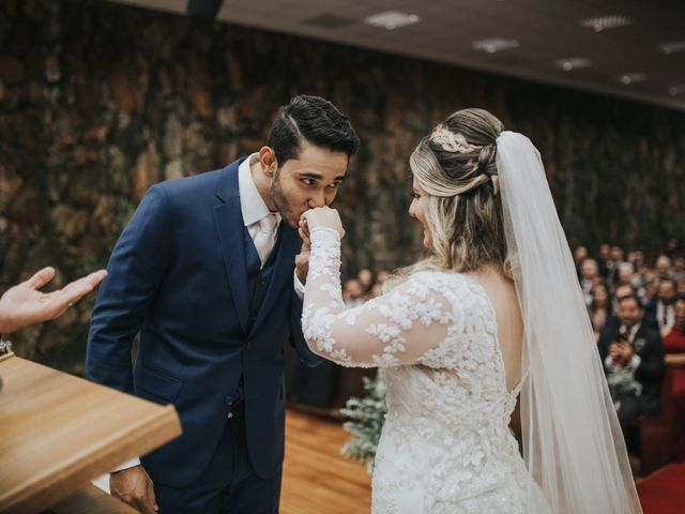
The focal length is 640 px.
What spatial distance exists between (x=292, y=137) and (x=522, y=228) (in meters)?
0.63

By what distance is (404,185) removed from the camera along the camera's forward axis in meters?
9.46

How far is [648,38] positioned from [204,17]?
7053 mm

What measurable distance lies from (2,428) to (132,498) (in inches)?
24.9

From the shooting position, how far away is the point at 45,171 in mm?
6238

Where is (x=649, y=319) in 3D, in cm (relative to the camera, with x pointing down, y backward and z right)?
(45, -461, 220)

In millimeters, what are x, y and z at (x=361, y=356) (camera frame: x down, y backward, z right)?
(215, -1399, 41)

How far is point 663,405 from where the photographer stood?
4.49m

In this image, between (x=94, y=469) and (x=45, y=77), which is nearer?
(x=94, y=469)

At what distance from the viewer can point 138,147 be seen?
269 inches

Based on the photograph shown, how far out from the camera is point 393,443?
1622 mm

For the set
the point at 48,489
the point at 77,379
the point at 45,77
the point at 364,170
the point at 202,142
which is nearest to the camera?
the point at 48,489

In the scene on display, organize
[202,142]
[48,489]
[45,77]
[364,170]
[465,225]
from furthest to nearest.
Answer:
[364,170] → [202,142] → [45,77] → [465,225] → [48,489]

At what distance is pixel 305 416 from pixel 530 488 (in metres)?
4.18

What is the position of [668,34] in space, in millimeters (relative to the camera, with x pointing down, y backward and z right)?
(-2973, -8625, 4363)

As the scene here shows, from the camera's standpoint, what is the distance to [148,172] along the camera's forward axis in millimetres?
6910

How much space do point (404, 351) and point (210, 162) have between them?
6.34 m

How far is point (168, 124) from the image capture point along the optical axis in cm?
707

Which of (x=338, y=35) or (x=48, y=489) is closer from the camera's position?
(x=48, y=489)

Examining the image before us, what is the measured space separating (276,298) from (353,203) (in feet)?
23.5

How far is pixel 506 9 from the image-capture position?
722 centimetres

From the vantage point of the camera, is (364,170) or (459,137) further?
(364,170)

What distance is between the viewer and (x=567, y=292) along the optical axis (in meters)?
1.70
